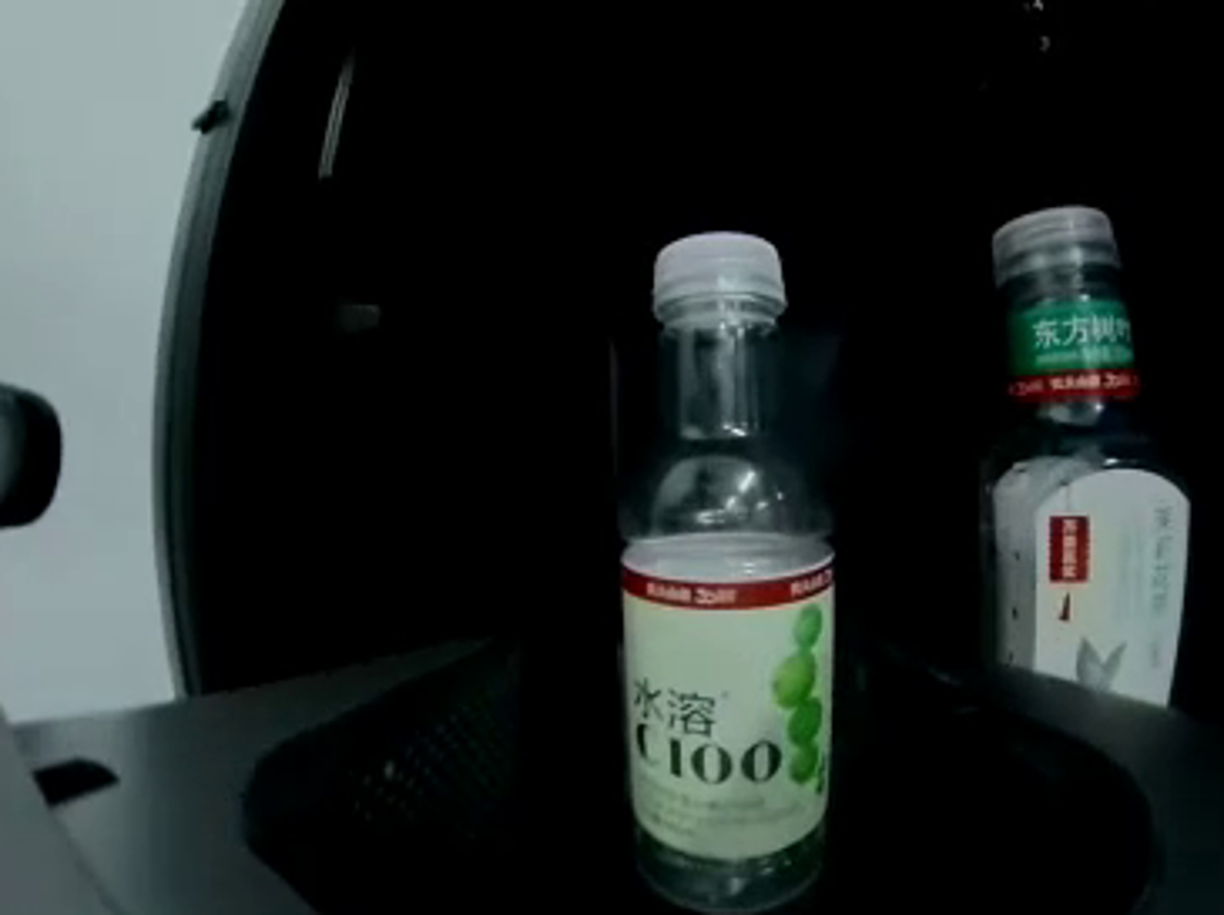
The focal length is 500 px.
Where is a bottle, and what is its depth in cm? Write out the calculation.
Location: (726, 531)
Opposite edges: (625, 577), (829, 572)
Size in pixels = √((829 - 625)² + (577 - 572)²) = 204 px
Actual size ≈ 5.3 cm
Depth = focal length · actual size / size in pixels = 500 · 5.3 / 204 = 13.0 cm
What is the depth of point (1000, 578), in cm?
12.8
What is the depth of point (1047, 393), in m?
0.13
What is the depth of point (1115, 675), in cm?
10.0
